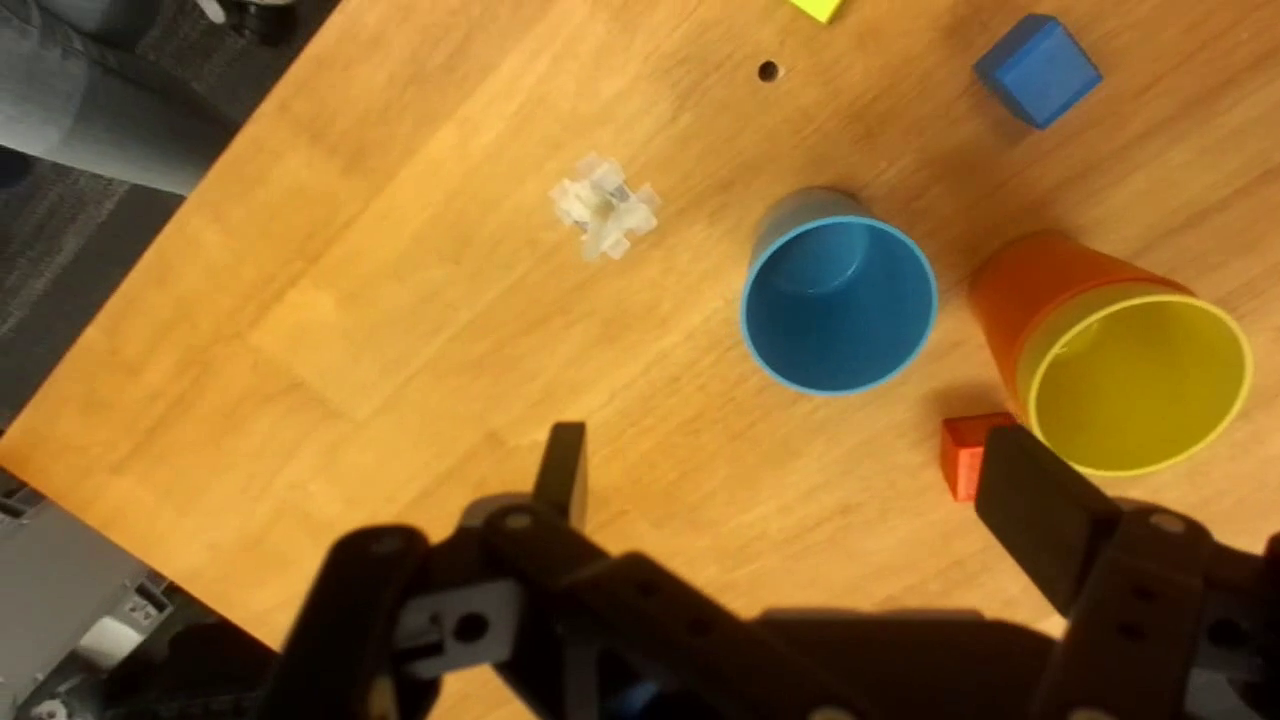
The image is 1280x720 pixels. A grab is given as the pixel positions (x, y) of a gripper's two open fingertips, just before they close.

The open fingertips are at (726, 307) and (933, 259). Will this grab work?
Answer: Yes

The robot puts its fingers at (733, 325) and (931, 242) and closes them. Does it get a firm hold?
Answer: Yes

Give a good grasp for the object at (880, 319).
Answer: [[729, 317], [932, 246]]

